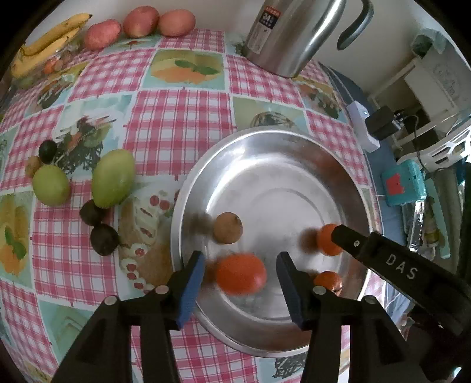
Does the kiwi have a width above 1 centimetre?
Yes.
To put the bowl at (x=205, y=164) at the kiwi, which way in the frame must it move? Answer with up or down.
Down.
